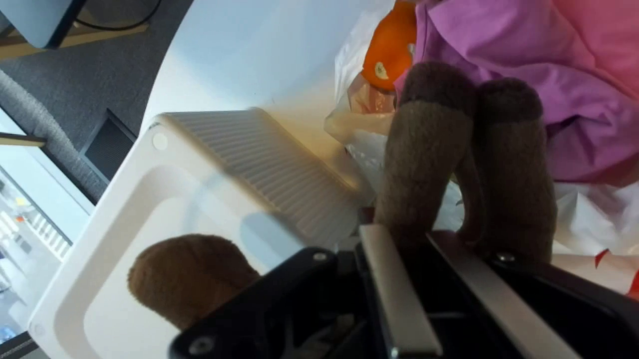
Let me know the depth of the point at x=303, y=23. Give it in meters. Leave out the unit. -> 0.39
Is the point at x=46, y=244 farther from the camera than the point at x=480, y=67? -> Yes
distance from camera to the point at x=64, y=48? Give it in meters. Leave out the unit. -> 1.38
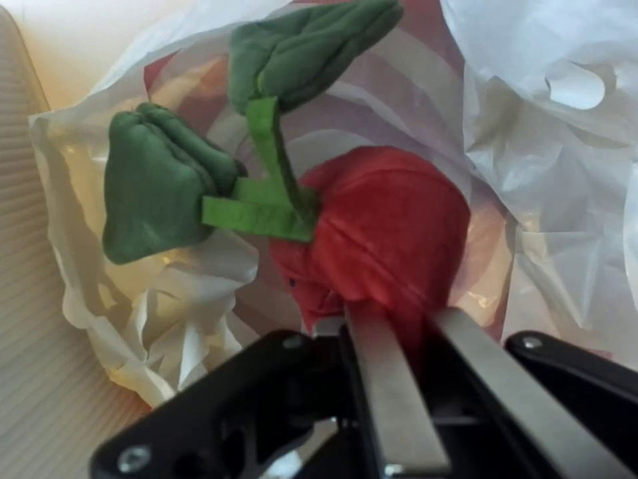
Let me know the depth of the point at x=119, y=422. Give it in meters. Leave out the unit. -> 0.28
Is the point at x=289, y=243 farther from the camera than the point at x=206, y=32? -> No
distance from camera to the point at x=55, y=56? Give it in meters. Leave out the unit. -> 0.29
